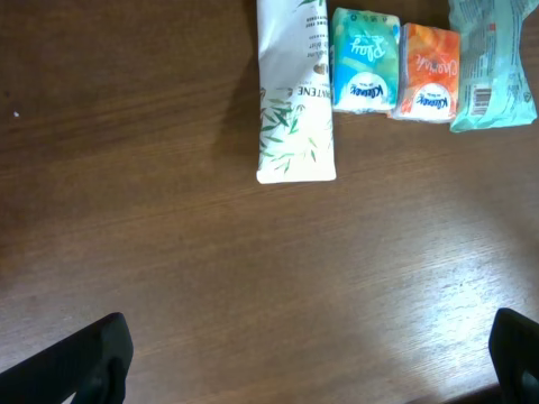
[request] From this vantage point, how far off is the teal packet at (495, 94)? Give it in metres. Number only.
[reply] 0.307
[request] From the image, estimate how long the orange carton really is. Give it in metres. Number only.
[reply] 0.074
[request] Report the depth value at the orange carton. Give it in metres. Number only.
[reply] 0.293
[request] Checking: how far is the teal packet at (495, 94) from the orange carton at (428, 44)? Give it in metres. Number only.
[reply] 0.073
